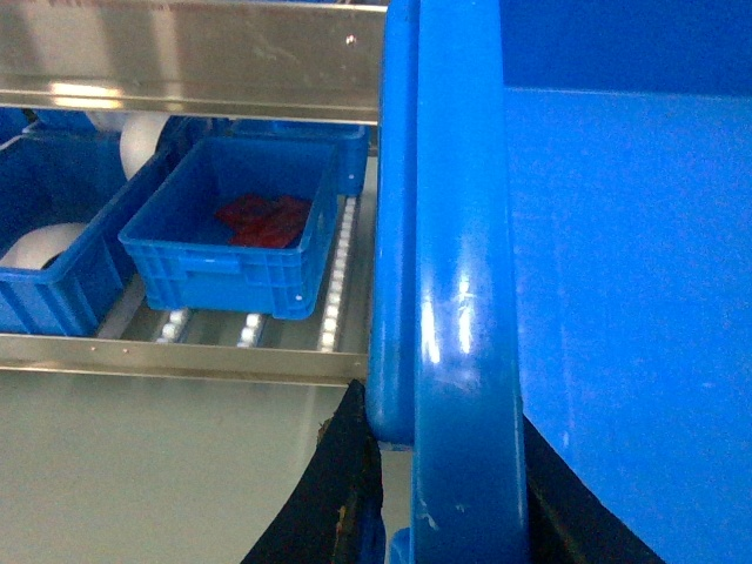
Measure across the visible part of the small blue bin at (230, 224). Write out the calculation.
Actual size ≈ 34.8 cm
Endpoints: (134, 217), (331, 232)
Apparent size = sqrt((331 - 134)^2 + (232 - 217)^2) = 198 px
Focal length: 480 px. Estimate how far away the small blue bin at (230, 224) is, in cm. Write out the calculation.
Depth = focal length * actual size / apparent size = 480 * 34.8 / 198 = 84.4 cm
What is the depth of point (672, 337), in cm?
23.3
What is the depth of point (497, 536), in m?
0.064
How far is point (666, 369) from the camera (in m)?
0.228
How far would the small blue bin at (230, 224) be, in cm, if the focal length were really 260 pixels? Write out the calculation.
Depth = focal length * actual size / apparent size = 260 * 34.8 / 198 = 45.7 cm
